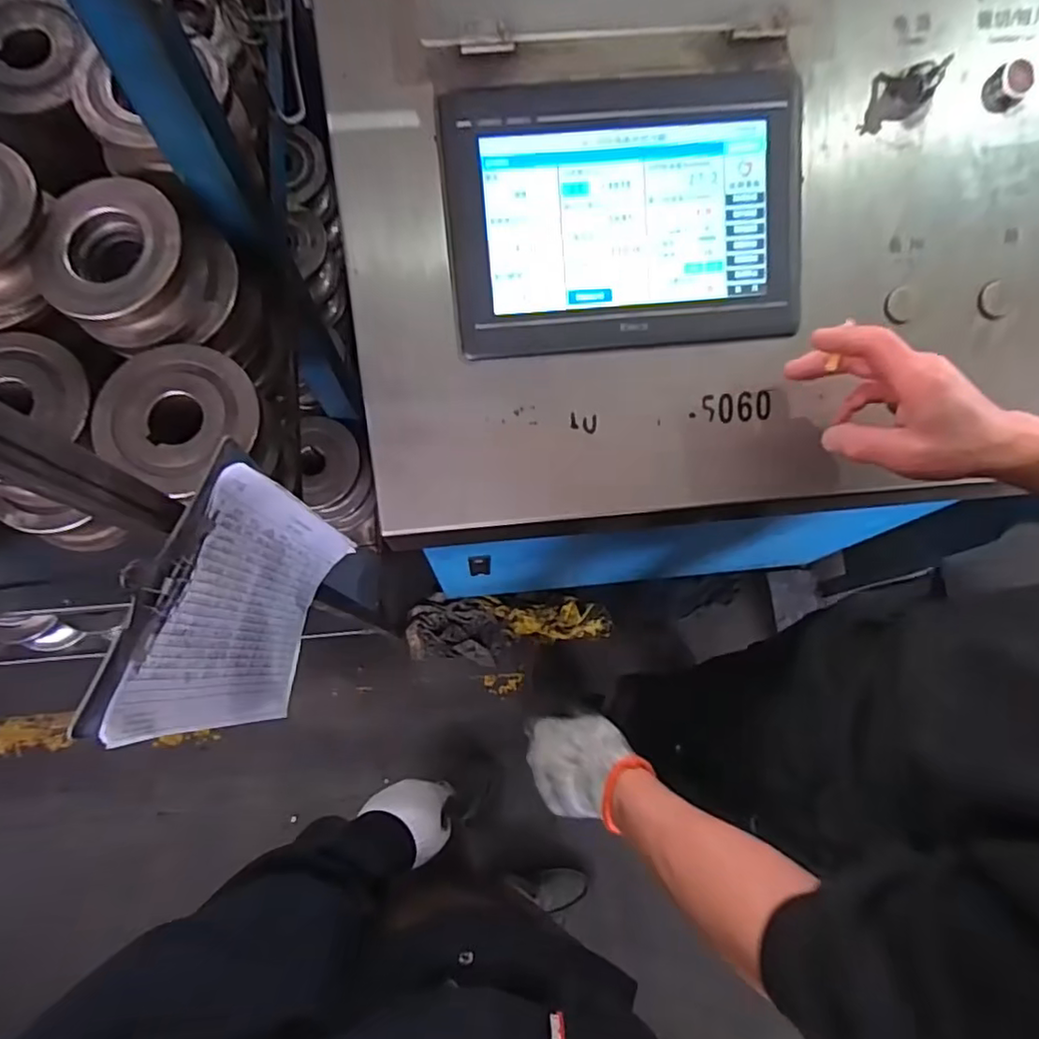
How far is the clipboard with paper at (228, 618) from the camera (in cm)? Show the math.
Opposite edges: (252, 465), (105, 749)
Real size ≈ 27.2 cm
Size in pixels = √((252 - 105)² + (749 - 465)²) = 320 px
Focal length ≈ 620 px
Depth = focal length × real size / size in pixels = 620 × 27.2 / 320 = 52.7 cm
